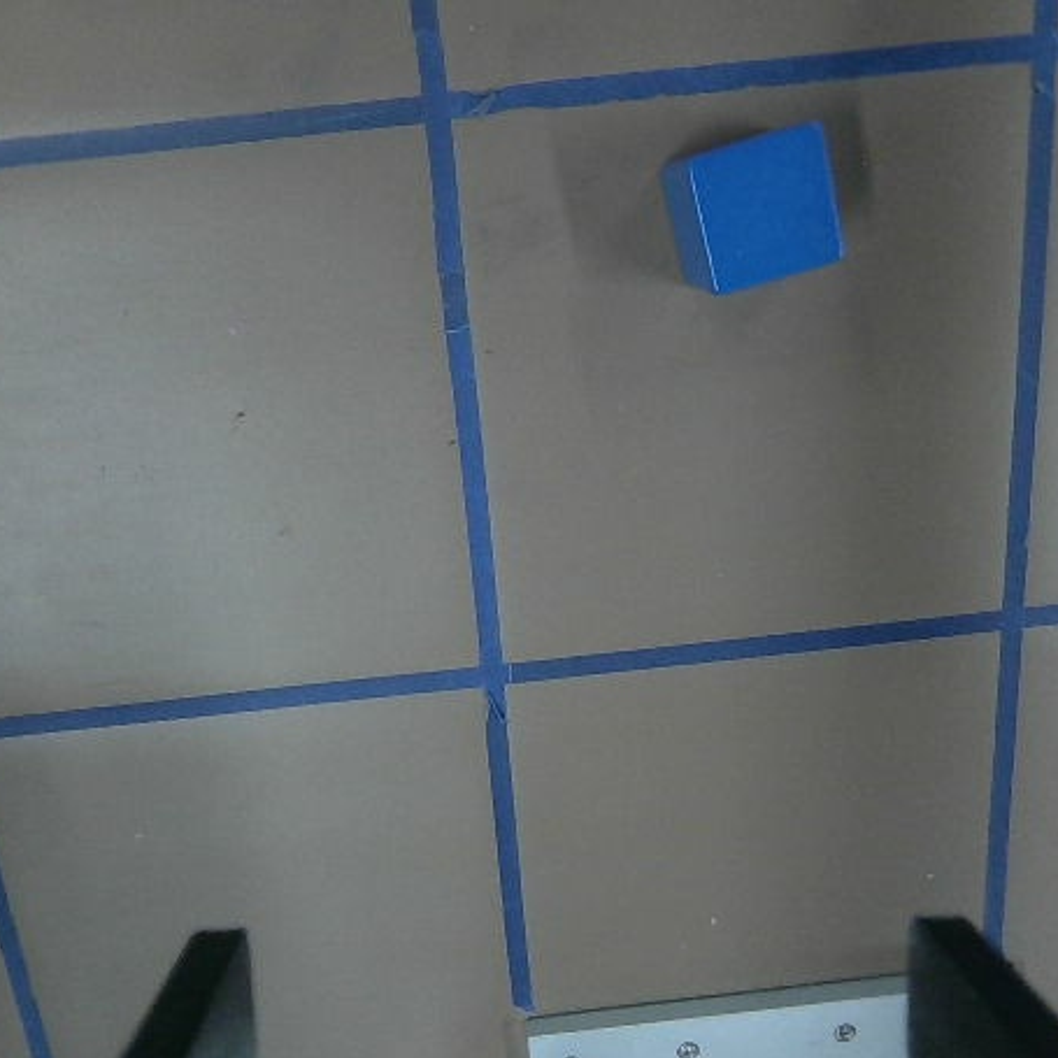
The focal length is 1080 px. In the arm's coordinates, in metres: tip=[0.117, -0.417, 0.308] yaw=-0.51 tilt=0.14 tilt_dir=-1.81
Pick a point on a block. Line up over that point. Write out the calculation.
Block: at (754, 210)
Spot straight below the gripper: (494, 515)
Error right in the picture ≈ 0.093 m
Error up in the picture ≈ 0.120 m
Picture right, in the arm's axes = (cos(yaw), sin(yaw)) = (cos(-0.51), sin(-0.51)) = (0.873, -0.488)
Picture up, in the arm's axes = (-sin(yaw), cos(yaw)) = (0.488, 0.873)
Move = error right × picture right + error up × picture up = 0.093 × (0.873, -0.488) + 0.120 × (0.488, 0.873) = (0.140, 0.059) m
Target = tip + move = (0.117, -0.417) + (0.140, 0.059) = (0.257, -0.358) m
Length of the move = √(0.140² + 0.059²) = 0.152 m
Lined up already (within 0.02 m)? 0.152 ≥ 0.02, so no
